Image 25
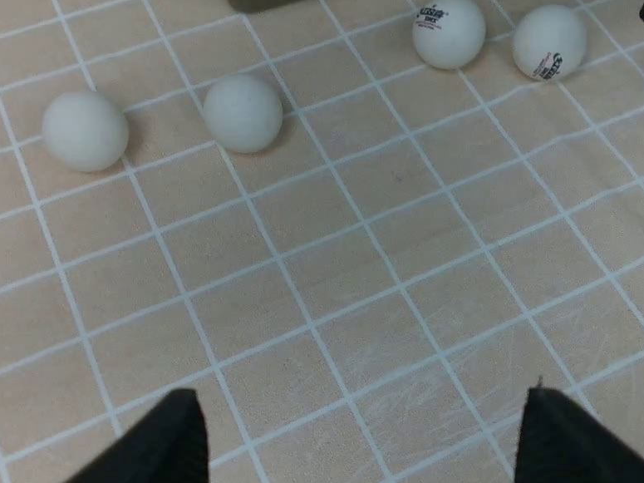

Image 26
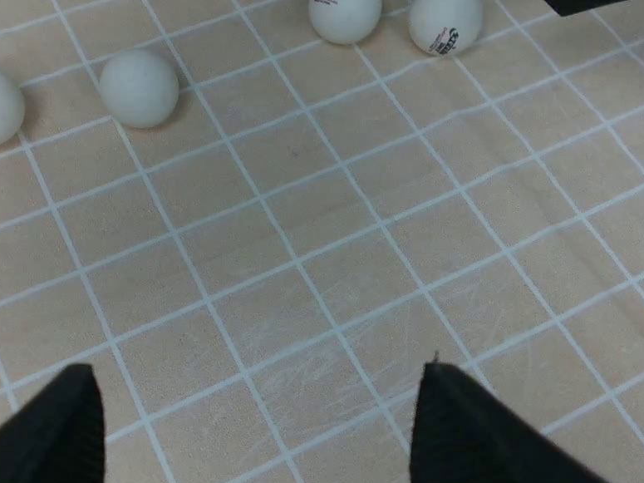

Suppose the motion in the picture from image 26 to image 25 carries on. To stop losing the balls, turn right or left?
Right
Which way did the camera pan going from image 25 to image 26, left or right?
Right
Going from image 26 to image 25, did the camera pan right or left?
Left
